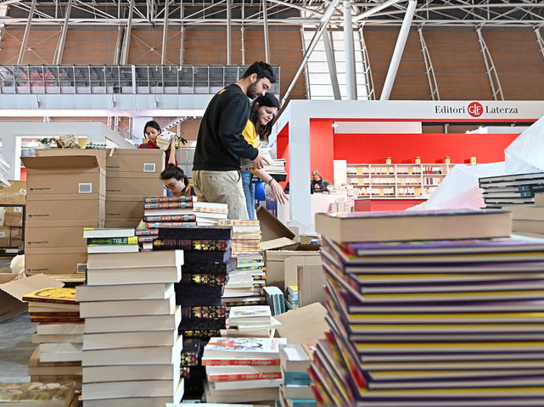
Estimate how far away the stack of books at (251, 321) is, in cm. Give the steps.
Edges: (225, 322), (280, 322)
True size ≈ 20.3 cm
Size in pixels = 280 − 225 = 55 px
Focal length ≈ 470 px
Distance = focal length × true size ÷ size in pixels = 470 × 20.3 ÷ 55 = 173.5 cm
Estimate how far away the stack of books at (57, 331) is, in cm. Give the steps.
Edges: (53, 287), (53, 374)
True size ≈ 29.2 cm
Size in pixels = 374 − 287 = 87 px
Distance = focal length × true size ÷ size in pixels = 470 × 29.2 ÷ 87 = 157.7 cm
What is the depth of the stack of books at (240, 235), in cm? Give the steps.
Edges: (217, 225), (259, 225)
True size ≈ 24.8 cm
Size in pixels = 259 − 217 = 42 px
Distance = focal length × true size ÷ size in pixels = 470 × 24.8 ÷ 42 = 277.5 cm
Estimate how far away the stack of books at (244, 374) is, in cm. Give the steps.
Edges: (202, 363), (280, 363)
True size ≈ 22.6 cm
Size in pixels = 280 − 202 = 78 px
Distance = focal length × true size ÷ size in pixels = 470 × 22.6 ÷ 78 = 136.2 cm
